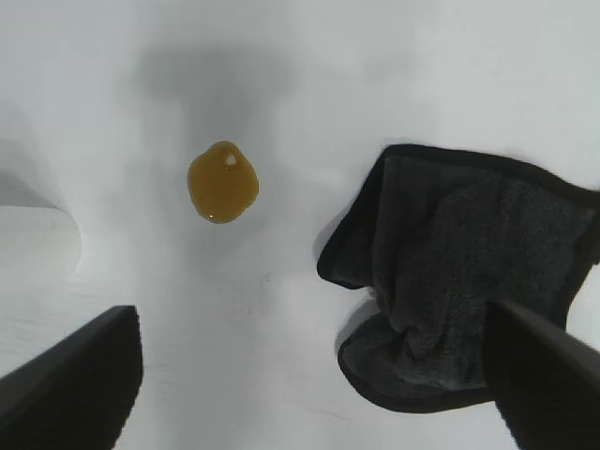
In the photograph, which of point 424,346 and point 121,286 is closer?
point 424,346

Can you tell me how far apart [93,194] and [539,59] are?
26.1 centimetres

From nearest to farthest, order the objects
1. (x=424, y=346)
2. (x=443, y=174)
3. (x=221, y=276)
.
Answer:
(x=424, y=346) → (x=443, y=174) → (x=221, y=276)

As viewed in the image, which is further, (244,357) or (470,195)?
(244,357)

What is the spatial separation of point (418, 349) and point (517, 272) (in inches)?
2.44

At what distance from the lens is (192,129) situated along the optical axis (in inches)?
11.17

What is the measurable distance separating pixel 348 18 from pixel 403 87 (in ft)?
0.160

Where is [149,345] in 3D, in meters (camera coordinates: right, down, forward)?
(-0.092, 0.079, 0.290)

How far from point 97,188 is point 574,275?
26.8 cm

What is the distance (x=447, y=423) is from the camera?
0.241m

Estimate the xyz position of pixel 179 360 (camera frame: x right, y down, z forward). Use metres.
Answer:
(-0.073, 0.086, 0.284)

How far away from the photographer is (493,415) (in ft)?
0.769

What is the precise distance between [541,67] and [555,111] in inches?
0.85

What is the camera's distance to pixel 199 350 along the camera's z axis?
281mm

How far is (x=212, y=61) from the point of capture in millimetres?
280

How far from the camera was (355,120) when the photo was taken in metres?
0.254

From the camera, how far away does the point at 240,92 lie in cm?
27.5

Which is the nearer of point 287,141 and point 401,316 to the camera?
point 401,316

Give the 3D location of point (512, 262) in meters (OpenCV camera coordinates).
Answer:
(0.096, 0.022, 0.223)

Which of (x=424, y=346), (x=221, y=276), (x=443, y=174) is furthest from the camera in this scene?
(x=221, y=276)

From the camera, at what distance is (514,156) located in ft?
0.758

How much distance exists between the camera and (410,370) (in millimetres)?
207

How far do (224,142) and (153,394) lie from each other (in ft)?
0.511
